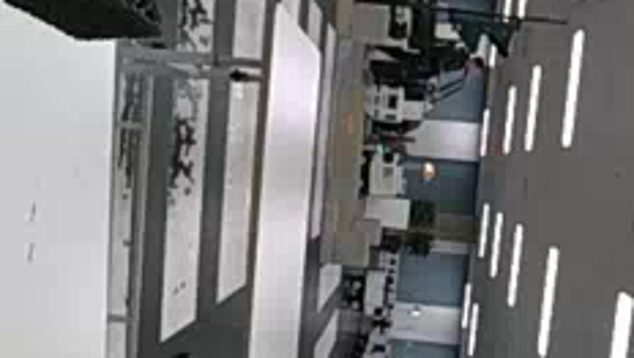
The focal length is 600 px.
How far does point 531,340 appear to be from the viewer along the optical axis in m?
6.686

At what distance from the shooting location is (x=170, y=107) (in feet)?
8.696

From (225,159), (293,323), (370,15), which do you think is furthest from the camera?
(370,15)

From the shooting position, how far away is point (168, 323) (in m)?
2.804

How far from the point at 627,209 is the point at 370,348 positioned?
225.84 inches

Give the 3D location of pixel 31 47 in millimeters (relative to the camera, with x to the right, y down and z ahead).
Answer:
(-253, -117, 571)

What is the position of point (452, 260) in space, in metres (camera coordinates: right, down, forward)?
(2.330, 1.407, 9.909)

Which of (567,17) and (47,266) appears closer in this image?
(47,266)

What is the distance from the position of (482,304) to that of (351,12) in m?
5.014

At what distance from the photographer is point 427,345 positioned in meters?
9.846

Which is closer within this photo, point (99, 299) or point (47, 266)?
point (47, 266)

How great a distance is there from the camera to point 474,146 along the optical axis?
31.757ft

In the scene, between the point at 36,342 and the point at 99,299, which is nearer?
the point at 36,342

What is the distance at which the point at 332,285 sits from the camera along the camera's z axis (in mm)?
7896

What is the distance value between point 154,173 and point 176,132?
0.884 feet

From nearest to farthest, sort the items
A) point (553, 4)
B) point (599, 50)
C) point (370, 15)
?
point (599, 50), point (370, 15), point (553, 4)

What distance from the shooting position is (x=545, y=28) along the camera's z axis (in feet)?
25.975

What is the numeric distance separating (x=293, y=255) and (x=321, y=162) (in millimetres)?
4555

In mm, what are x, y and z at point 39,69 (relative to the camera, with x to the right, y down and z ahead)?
(-252, -99, 584)

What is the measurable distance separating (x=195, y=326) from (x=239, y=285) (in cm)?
71.4

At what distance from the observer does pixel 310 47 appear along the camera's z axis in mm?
1757

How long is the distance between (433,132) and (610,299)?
5.732 m

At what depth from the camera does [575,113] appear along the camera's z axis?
19.987 ft
